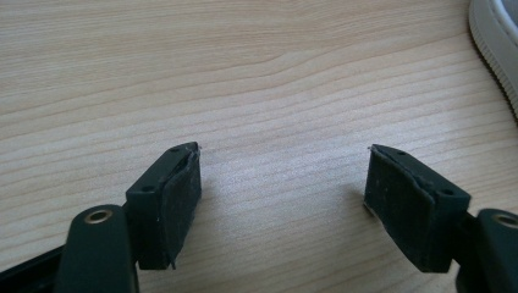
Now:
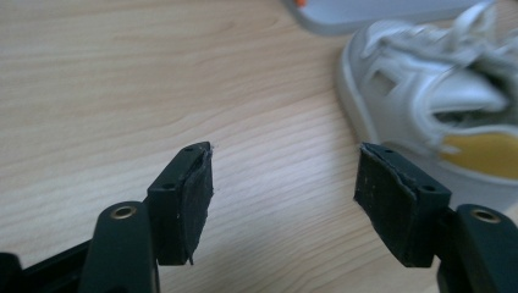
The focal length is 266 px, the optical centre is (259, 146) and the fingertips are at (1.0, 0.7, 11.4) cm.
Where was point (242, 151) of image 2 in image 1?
[352, 98]
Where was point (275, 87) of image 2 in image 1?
[390, 28]
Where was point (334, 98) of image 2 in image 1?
[468, 44]
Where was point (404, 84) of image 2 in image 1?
out of view
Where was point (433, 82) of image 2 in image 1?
out of view
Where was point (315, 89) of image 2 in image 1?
[443, 33]
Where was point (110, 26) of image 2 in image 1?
out of view
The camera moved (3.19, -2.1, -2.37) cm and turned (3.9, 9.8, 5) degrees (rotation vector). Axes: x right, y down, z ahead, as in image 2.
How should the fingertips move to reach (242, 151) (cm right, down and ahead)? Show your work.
Same point in image 1: (352, 98)
Lens distortion: small
Without the rotation = (352, 98) rotated by (-3.9, -9.8, -5) degrees = (299, 113)
Parallax in x = 299 - 242 = 57 px
Pixels from centre = 299 - 259 = 40 px
Depth = (focal length × move right - pixels from centre × move ahead) / parallax = (266 × 3.19 - 40 × (-2.37)) / 57 = (848.54 - (-94.8)) / 57 = 943.34 / 57 = 16.5 cm
Right of the camera = (x - centre x) × depth / focal length = (242 - 259) × 16.5 / 266 = -1.1 cm
Down from the camera = (y - centre y) × depth / focal length = (151 - 146) × 16.5 / 266 = 0.3 cm
From the fingertips = (right, down, depth) - fingertips = (-1.1, 0.3, 16.5) - (1.0, 0.7, 11.4) = (-2.1, -0.4, 5.1) cm
If I closed now, would that point be between the fingertips? no
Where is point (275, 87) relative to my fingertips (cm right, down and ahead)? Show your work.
Same point in image 1: (390, 28)
Lens distortion: small
Without the rotation = (390, 28) rotated by (-3.9, -9.8, -5) degrees = (326, 47)
Parallax in x = 326 - 275 = 51 px
Pixels from centre = 326 - 259 = 67 px
Depth = (focal length × move right - pixels from centre × move ahead) / parallax = (266 × 3.19 - 67 × (-2.37)) / 51 = (848.54 - (-158.79)) / 51 = 1007.33 / 51 = 19.8 cm
Right of the camera = (x - centre x) × depth / focal length = (275 - 259) × 19.8 / 266 = 1.2 cm
Down from the camera = (y - centre y) × depth / focal length = (87 - 146) × 19.8 / 266 = -4.4 cm
From the fingertips = (right, down, depth) - fingertips = (1.2, -4.4, 19.8) - (1.0, 0.7, 11.4) = (0.2, -5.1, 8.4) cm
If I closed now, would that point be between the fingertips? no
